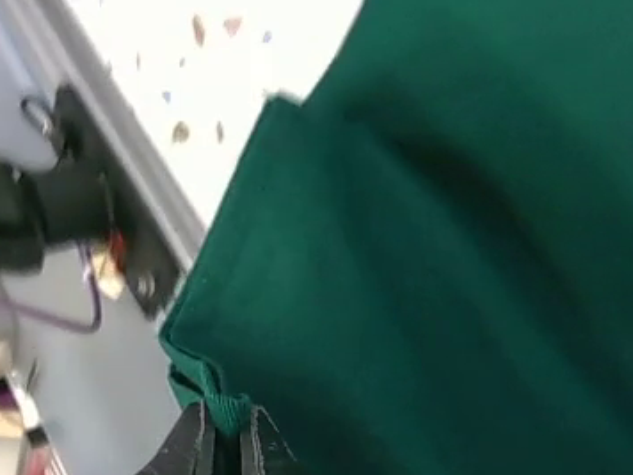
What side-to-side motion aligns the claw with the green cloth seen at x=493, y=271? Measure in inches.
right: 3.4 in
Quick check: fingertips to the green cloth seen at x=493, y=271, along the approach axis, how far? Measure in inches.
3.2 in
